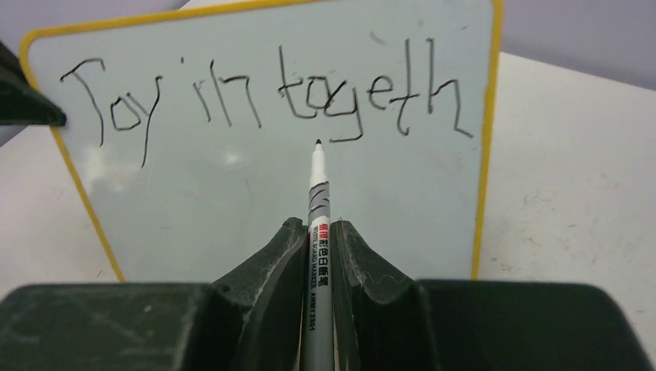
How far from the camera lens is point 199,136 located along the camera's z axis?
268 mm

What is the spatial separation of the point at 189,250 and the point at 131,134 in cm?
11.6

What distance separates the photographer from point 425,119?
0.242 m

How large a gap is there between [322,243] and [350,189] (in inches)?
5.98

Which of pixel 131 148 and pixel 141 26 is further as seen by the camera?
pixel 131 148

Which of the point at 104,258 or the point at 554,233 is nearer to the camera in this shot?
the point at 554,233

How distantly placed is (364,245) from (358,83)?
16.0 centimetres

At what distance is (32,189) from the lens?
509mm

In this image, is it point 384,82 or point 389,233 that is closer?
point 384,82

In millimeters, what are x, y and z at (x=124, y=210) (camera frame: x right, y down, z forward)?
(-184, 23, 304)

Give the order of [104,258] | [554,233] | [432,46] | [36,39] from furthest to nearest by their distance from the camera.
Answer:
[104,258] > [554,233] > [36,39] > [432,46]

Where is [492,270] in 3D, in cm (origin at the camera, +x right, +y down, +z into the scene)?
(17.5, 9.0, 34.9)

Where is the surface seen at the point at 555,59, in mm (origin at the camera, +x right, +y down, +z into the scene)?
(352, -192, 508)

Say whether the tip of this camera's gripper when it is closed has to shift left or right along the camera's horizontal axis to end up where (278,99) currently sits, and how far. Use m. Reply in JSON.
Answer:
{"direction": "left", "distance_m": 0.032}

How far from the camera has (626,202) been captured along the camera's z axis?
36.7 cm

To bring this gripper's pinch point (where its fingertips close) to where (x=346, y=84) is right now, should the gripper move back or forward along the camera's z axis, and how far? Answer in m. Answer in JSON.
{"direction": "forward", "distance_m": 0.089}

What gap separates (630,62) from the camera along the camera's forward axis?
1.487 feet

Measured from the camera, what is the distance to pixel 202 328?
0.031 m

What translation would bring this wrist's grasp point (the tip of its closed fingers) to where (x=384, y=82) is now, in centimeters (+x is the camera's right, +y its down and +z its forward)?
(4.4, -9.0, 8.5)

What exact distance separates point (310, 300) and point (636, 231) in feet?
1.350

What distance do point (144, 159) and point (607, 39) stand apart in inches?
23.03

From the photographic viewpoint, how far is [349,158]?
0.857 feet

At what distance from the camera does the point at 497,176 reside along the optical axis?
1.342 feet

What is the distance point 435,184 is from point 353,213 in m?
0.069

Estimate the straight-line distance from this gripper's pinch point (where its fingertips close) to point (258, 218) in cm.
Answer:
15.4

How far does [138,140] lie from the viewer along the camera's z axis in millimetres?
276

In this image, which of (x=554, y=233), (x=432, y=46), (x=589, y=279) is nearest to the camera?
(x=432, y=46)
